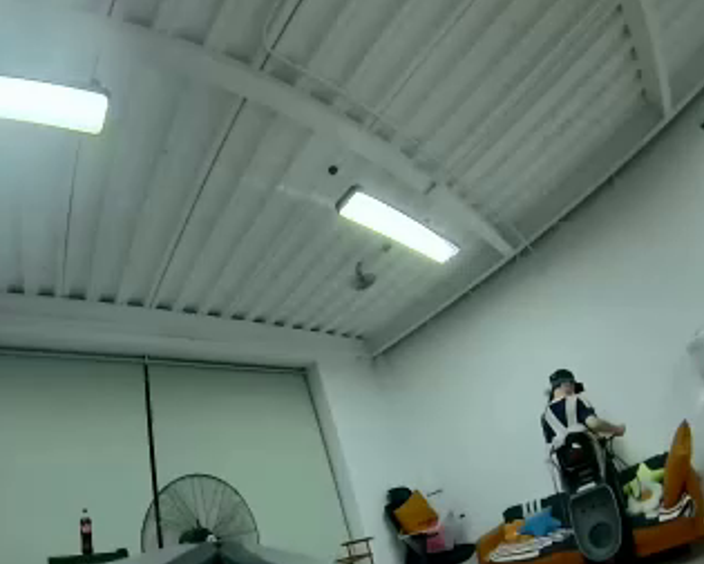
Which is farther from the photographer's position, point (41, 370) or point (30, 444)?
point (41, 370)

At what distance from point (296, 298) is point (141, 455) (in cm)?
188.4

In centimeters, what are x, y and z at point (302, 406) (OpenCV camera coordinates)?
(-44.2, 120.8, 318.8)

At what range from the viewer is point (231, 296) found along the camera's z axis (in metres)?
2.718

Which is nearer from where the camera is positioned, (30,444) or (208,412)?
(30,444)

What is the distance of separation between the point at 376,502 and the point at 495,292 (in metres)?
2.285

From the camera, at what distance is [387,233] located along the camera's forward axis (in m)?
2.244

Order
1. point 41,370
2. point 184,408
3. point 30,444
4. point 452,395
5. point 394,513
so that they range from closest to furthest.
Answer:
point 30,444 → point 41,370 → point 184,408 → point 394,513 → point 452,395

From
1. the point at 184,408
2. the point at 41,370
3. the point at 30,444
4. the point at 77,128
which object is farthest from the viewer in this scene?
the point at 184,408

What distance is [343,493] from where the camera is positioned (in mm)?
2745

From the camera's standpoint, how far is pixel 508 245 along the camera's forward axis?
3.220 m

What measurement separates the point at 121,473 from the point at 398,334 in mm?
3125

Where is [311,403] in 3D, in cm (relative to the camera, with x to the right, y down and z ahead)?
(-36.3, 121.2, 328.0)

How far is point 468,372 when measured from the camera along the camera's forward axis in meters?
3.406

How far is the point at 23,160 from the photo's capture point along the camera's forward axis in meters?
1.219

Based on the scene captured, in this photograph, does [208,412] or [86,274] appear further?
[208,412]

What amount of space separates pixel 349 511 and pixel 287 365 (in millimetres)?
1555

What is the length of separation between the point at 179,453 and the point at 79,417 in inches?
32.21

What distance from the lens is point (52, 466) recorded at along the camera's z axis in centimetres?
134.1

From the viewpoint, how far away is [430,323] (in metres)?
3.856

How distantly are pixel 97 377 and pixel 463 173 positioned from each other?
3121mm

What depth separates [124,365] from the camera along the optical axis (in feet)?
7.193

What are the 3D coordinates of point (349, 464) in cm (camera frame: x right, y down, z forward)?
(6.3, 163.3, 286.3)
